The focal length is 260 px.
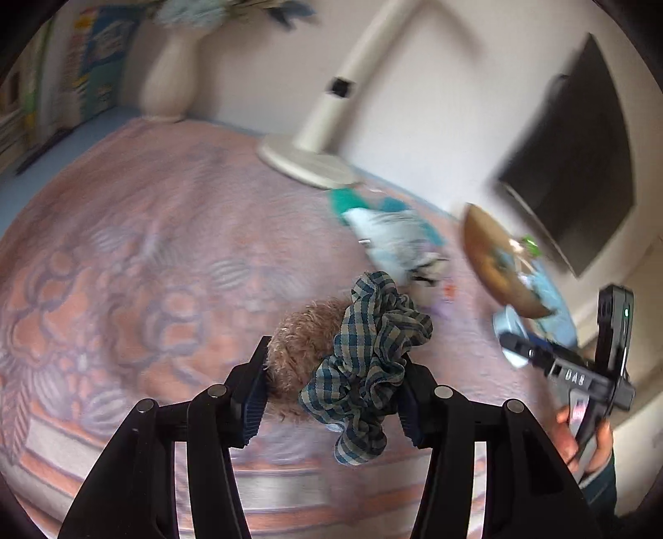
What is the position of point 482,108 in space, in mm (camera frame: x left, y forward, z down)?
(-334, 386, -365)

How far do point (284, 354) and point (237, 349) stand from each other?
0.187ft

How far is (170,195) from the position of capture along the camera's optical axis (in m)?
0.183

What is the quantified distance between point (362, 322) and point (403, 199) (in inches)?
16.78

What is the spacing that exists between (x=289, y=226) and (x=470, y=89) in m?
0.487

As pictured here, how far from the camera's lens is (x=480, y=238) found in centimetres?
33.6

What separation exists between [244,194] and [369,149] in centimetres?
33.2

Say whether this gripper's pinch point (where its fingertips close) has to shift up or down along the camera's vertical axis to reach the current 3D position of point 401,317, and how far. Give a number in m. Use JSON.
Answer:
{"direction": "up", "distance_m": 0.018}

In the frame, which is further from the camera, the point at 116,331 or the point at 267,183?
the point at 267,183

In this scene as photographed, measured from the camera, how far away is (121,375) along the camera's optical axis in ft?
0.297

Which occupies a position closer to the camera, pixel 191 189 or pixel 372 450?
pixel 372 450

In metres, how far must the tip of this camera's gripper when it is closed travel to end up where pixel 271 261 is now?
0.093

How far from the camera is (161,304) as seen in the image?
0.130 metres

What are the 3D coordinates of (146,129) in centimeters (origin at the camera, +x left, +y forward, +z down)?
(24.1, 23.2, -19.6)

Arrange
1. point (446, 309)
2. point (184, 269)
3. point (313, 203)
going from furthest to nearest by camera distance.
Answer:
point (313, 203), point (446, 309), point (184, 269)

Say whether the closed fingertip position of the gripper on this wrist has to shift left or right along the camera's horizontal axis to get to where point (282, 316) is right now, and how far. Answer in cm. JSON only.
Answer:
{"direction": "left", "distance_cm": 3.1}

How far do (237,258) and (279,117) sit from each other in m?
0.348

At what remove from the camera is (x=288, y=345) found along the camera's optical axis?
99 mm

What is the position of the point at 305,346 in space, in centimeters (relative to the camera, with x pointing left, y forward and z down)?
(0.9, 10.0, 2.8)

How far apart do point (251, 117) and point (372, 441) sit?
0.489 m

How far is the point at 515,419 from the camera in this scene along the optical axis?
5.2cm

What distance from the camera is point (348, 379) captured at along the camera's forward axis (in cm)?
8.7

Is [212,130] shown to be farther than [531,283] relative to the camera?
No

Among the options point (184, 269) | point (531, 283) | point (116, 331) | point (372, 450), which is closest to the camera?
point (372, 450)

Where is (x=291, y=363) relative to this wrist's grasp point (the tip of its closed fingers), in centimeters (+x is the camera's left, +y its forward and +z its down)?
(1.4, -3.6, -0.1)

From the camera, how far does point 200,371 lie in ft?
0.391

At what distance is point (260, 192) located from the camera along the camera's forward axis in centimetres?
25.2
